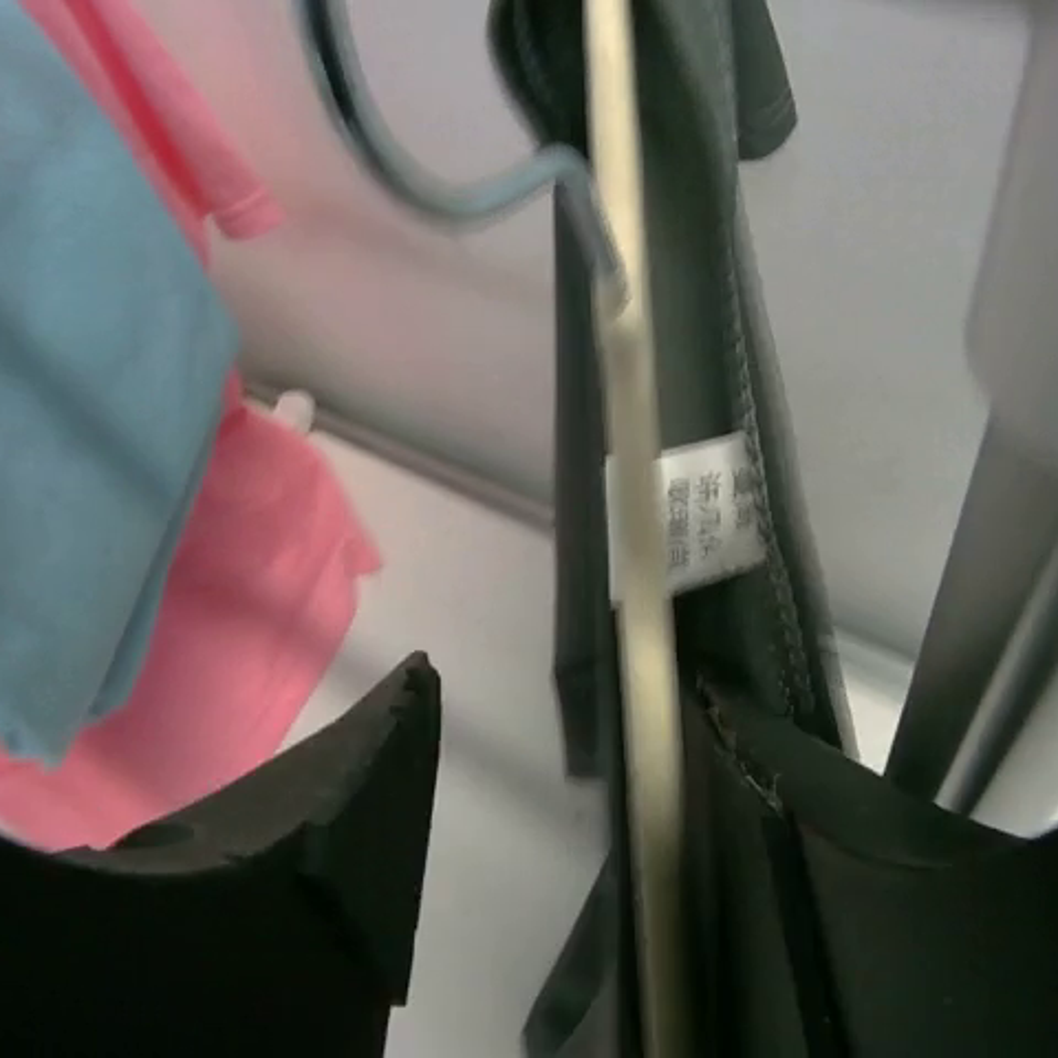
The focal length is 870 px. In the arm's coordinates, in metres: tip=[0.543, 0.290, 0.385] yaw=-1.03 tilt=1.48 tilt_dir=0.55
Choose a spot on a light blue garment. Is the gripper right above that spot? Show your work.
Light blue garment: pixel (42, 336)
Spot straight below the gripper: (651, 1012)
Gap right in the image: about -0.241 m
Gap up in the image: about 0.231 m
Image right, in the arm's axes = (cos(yaw), sin(yaw)) = (cos(-1.03), sin(-1.03)) = (0.515, -0.857)
Image up, in the arm's axes = (-sin(yaw), cos(yaw)) = (0.857, 0.515)
Move = gap right * image right + gap up * image up = -0.241 * (0.515, -0.857) + 0.231 * (0.857, 0.515) = (0.074, 0.326) m
New position = tip + move = (0.543, 0.290) + (0.074, 0.326) = (0.617, 0.616) m
Length of the move = sqrt(0.074^2 + 0.326^2) = 0.334 m
Lined up (within 0.02 m)? 0.334 >= 0.02, so no
